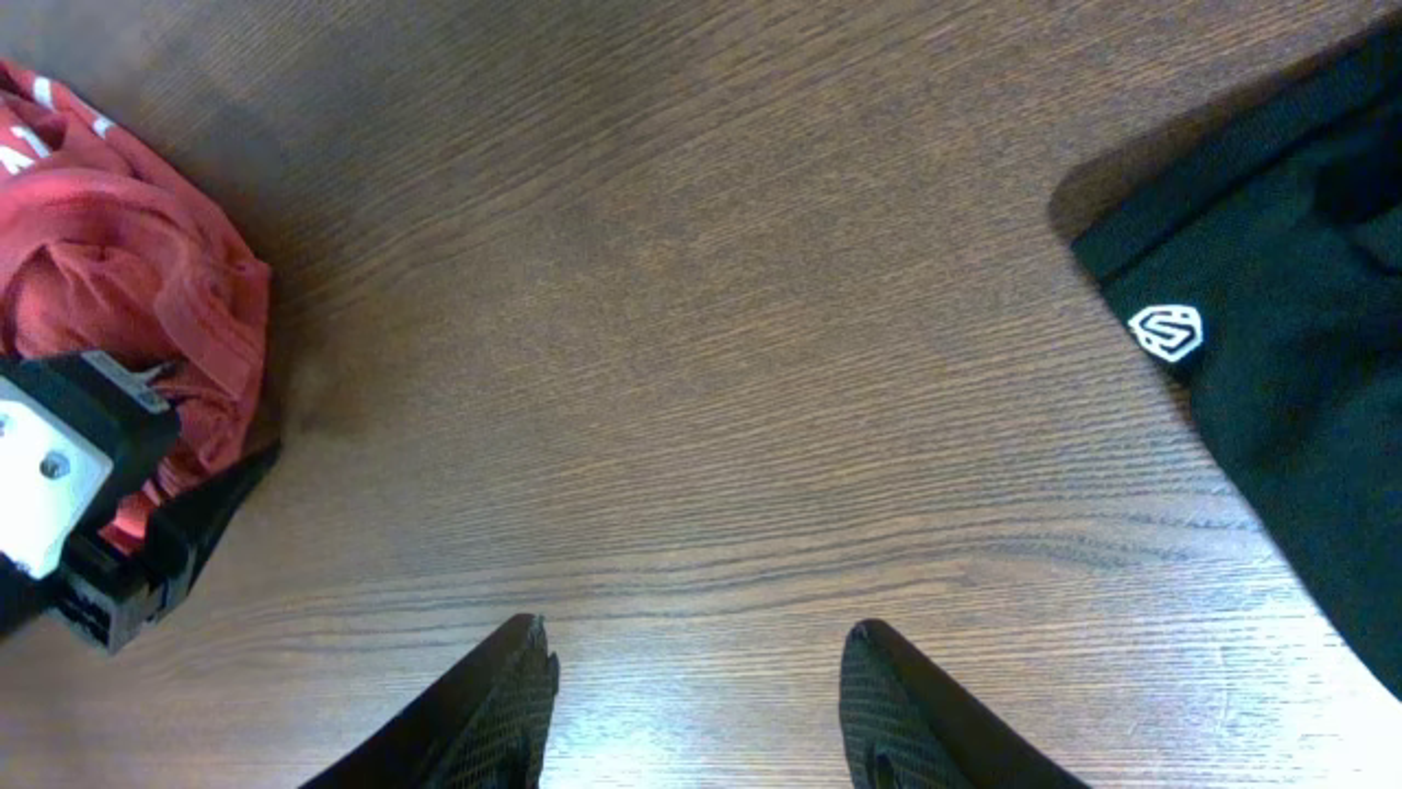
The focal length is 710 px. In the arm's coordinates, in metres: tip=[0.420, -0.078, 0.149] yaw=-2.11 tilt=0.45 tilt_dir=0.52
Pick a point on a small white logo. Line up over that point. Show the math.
Small white logo: at (1166, 327)
Going straight down, the gripper lands at: (880, 405)
Gap right in the image ≈ 0.076 m
Gap up in the image ≈ 0.031 m
Image right, in the arm's axes = (cos(yaw), sin(yaw)) = (cos(-2.11), sin(-2.11)) = (-0.513, -0.858)
Image up, in the arm's axes = (-sin(yaw), cos(yaw)) = (0.858, -0.513)
Move = gap right · image right + gap up · image up = 0.076 · (-0.513, -0.858) + 0.031 · (0.858, -0.513) = (-0.012, -0.081) m
Target = tip + move = (0.420, -0.078) + (-0.012, -0.081) = (0.408, -0.159) m
Distance to move = √((-0.012)² + (-0.081)²) = 0.082 m
Lined up before the move (within 0.02 m)? 0.082 ≥ 0.02, so no
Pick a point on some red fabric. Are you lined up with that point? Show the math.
Red fabric: at (134, 277)
Going straight down, the gripper lands at: (880, 405)
Gap right in the image ≈ -0.309 m
Gap up in the image ≈ 0.037 m
Image right, in the arm's axes = (cos(yaw), sin(yaw)) = (cos(-2.11), sin(-2.11)) = (-0.513, -0.858)
Image up, in the arm's axes = (-sin(yaw), cos(yaw)) = (0.858, -0.513)
Move = gap right · image right + gap up · image up = -0.309 · (-0.513, -0.858) + 0.037 · (0.858, -0.513) = (0.190, 0.246) m
Target = tip + move = (0.420, -0.078) + (0.190, 0.246) = (0.610, 0.168) m
Distance to move = √(0.190² + 0.246²) = 0.311 m
Lined up (within 0.02 m)? 0.311 ≥ 0.02, so no
